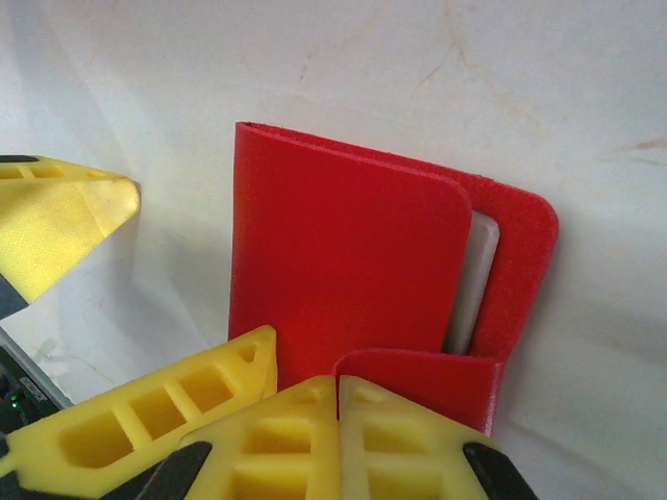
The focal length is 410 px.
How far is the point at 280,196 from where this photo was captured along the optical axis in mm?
104

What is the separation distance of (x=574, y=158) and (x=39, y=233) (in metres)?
0.171

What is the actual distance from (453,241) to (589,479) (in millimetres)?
58

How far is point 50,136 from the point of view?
210mm

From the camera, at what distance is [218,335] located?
157 mm

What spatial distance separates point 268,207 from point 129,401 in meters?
0.055

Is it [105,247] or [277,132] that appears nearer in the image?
[277,132]

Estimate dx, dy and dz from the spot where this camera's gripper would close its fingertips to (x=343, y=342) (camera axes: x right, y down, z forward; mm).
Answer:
(2, -11, 7)

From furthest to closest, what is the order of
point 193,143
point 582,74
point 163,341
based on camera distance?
point 163,341 > point 193,143 > point 582,74

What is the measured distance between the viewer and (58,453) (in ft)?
0.229

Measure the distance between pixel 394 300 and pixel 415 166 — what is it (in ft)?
0.098

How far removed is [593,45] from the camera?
0.067 meters

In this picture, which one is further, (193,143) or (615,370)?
(193,143)

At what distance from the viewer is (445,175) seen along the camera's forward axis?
8.5 cm

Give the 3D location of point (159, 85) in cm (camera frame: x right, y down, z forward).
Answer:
(-6.0, -5.7, 14.2)

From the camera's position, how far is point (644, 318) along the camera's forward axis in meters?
0.072

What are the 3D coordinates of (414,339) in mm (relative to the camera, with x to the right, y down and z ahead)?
(18, 19, 89)

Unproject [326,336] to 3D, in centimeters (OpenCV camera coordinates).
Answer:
(-0.1, 2.2, 10.4)

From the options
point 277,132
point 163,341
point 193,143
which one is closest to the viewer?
point 277,132

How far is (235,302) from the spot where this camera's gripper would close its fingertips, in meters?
0.049

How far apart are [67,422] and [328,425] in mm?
48

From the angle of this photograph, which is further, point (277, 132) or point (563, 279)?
point (277, 132)

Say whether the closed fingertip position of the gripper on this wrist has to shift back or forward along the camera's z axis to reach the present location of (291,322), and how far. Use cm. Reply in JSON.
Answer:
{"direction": "forward", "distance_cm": 1.8}

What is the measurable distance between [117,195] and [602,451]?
17.3 cm

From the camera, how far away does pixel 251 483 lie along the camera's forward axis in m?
0.061

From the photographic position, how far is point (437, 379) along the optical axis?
0.084m

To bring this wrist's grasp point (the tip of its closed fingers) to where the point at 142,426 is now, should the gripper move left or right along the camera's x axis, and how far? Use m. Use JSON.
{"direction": "left", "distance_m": 0.038}
